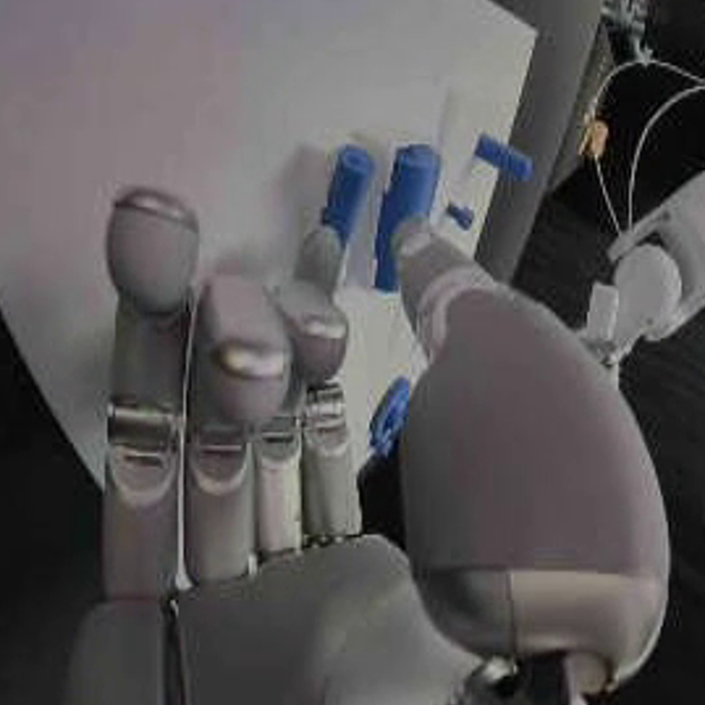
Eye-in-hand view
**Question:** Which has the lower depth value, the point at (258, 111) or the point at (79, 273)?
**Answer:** The closer one is the point at (79, 273).

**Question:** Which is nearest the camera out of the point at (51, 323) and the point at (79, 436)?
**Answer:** The point at (51, 323), I think.

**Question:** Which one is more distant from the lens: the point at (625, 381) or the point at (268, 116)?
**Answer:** The point at (625, 381) is further away.

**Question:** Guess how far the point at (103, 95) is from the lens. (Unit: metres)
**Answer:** It's roughly 0.067 metres from the lens.

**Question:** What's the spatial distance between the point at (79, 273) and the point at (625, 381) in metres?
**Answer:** ~1.712 metres

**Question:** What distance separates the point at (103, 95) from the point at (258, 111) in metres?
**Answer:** The distance is about 0.052 metres.

